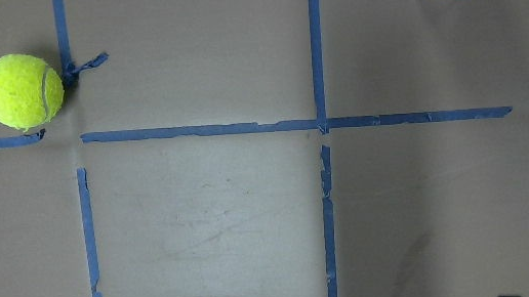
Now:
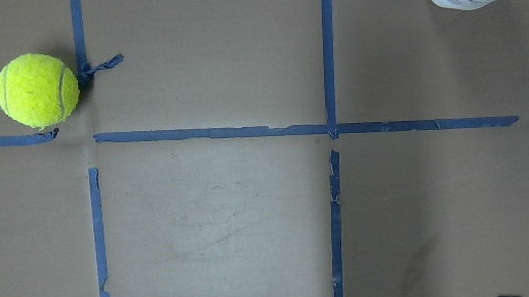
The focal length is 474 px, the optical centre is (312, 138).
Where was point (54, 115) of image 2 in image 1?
[38, 116]
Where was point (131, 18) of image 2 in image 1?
[115, 16]
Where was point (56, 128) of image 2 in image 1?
[43, 129]
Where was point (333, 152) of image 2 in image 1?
[324, 147]
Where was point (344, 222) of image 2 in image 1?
[337, 218]
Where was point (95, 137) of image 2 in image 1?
[82, 137]
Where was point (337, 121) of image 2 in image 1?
[327, 115]
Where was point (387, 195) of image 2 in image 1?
[379, 189]
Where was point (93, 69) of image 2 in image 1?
[78, 68]
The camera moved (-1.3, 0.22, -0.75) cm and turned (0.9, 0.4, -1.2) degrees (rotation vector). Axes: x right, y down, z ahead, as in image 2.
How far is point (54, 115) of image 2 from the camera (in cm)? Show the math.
Match in image 1: (38, 116)
Lens distortion: small
Corrected for the turn = (38, 116) rotated by (-0.9, -0.4, 1.2) degrees = (34, 118)
Disparity in x = 34 - 54 = -20 px
Pixels from centre = 34 - 312 = -278 px
Depth = (focal length * move right - pixels from centre * move ahead) / disparity = (474 * (-1.3) - (-278) * (-0.75)) / (-20) = (-616.2 - 208.5) / (-20) = -824.7 / (-20) = 41.2 cm
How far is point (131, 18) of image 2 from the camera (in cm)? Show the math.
Match in image 1: (115, 16)
Lens distortion: small
Corrected for the turn = (115, 16) rotated by (-0.9, -0.4, 1.2) degrees = (114, 19)
Disparity in x = 114 - 131 = -17 px
Pixels from centre = 114 - 312 = -198 px
Depth = (focal length * move right - pixels from centre * move ahead) / disparity = (474 * (-1.3) - (-198) * (-0.75)) / (-17) = (-616.2 - 148.5) / (-17) = -764.7 / (-17) = 45.0 cm
